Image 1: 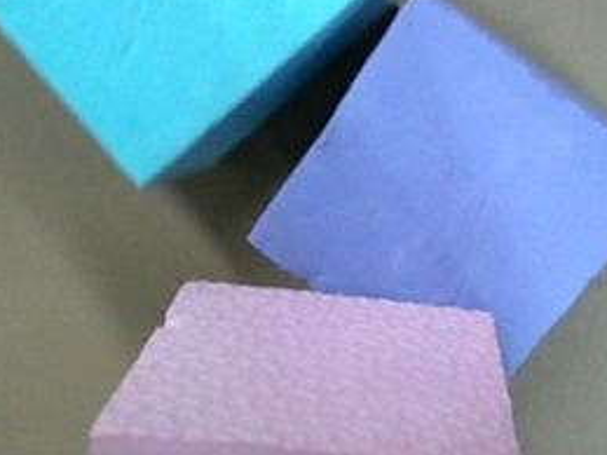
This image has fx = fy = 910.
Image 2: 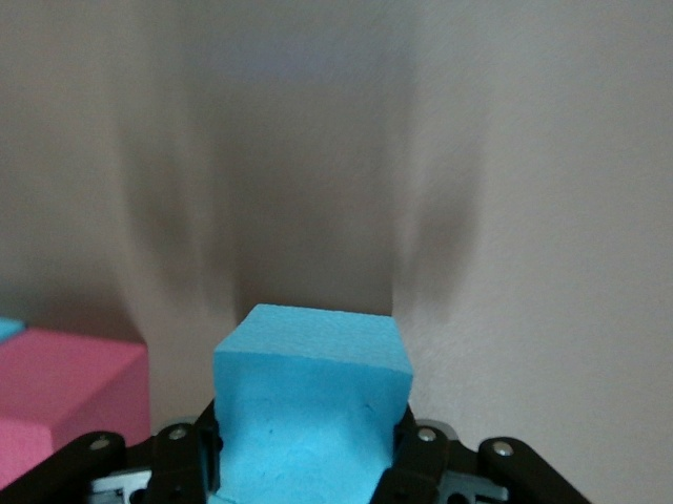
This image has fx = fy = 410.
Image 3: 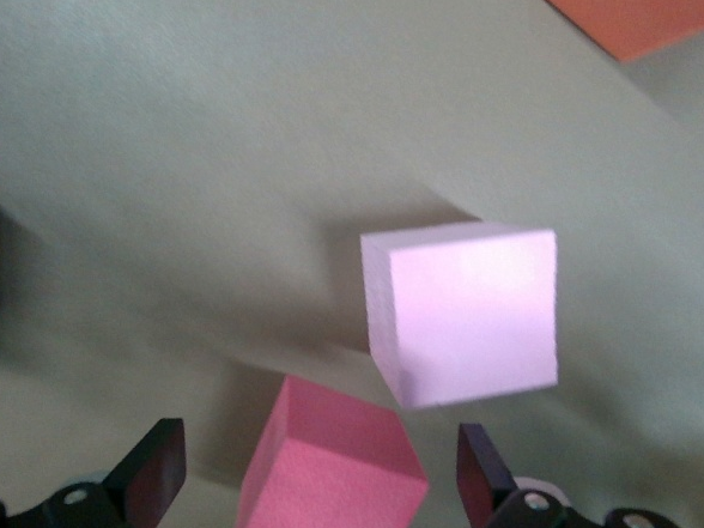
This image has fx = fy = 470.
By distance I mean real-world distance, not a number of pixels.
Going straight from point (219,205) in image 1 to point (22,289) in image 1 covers 2.4 inches.
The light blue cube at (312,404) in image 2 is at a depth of 4.7 inches.
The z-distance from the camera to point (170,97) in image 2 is 6.4 inches.
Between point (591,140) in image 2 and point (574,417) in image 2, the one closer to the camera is point (591,140) in image 2.
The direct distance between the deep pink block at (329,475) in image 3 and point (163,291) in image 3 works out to 4.3 inches.
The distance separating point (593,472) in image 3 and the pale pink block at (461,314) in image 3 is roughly 6.4 inches.
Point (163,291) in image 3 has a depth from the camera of 8.2 inches.
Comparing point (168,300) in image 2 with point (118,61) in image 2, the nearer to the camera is point (118,61) in image 2.
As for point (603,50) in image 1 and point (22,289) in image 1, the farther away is point (22,289) in image 1.
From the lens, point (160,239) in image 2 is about 7.0 inches away.
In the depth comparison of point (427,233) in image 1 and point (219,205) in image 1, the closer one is point (427,233) in image 1.
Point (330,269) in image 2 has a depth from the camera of 6.9 inches.
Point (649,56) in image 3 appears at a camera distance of 8.8 inches.
